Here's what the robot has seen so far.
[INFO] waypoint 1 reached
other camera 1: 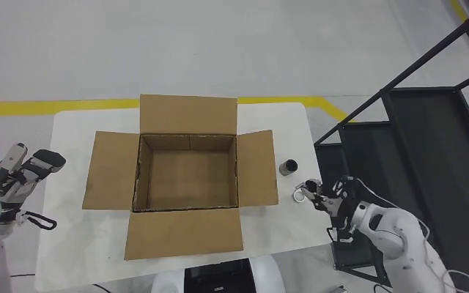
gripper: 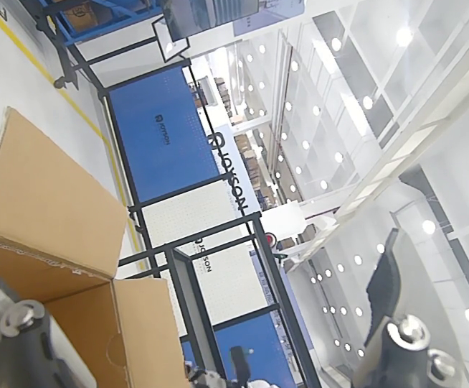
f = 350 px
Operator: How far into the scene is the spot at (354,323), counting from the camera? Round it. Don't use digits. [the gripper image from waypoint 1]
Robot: Five hundred eighty-six centimetres.
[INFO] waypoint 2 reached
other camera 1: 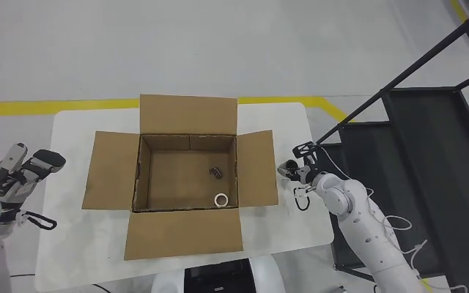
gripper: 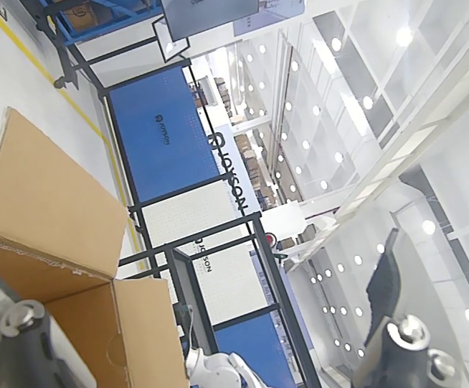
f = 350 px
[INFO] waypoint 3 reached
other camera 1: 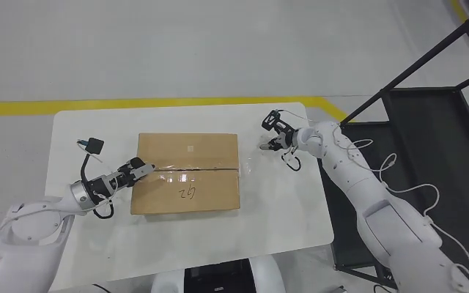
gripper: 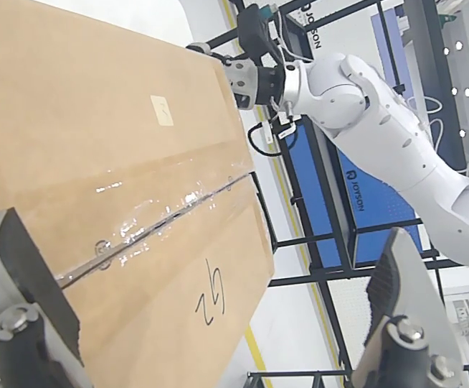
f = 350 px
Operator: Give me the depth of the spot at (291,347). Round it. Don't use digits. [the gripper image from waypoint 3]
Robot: Two hundred forty centimetres.
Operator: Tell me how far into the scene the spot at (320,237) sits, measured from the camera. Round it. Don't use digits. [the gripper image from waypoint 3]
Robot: One hundred forty-one centimetres.
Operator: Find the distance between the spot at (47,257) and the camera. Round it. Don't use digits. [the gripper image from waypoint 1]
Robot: Thirty-eight centimetres.
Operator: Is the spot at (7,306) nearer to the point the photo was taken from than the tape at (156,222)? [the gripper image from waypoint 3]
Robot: Yes.
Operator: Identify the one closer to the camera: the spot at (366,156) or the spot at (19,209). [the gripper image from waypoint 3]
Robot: The spot at (19,209).
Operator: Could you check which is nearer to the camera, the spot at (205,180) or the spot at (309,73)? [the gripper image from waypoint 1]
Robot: The spot at (205,180).
